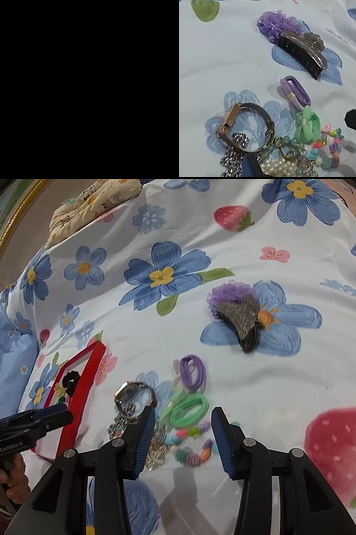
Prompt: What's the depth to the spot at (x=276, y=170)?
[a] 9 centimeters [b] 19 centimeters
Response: b

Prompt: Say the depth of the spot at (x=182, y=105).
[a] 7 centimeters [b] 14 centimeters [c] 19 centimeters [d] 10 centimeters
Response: c

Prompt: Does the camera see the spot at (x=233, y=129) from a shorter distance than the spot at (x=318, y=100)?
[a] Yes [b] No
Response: a

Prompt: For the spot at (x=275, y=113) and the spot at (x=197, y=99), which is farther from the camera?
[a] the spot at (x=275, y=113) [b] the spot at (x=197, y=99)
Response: a

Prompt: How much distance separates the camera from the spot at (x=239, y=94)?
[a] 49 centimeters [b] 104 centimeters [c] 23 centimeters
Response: c

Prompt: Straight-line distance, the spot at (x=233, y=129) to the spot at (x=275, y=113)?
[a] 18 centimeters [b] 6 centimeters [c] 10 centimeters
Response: b

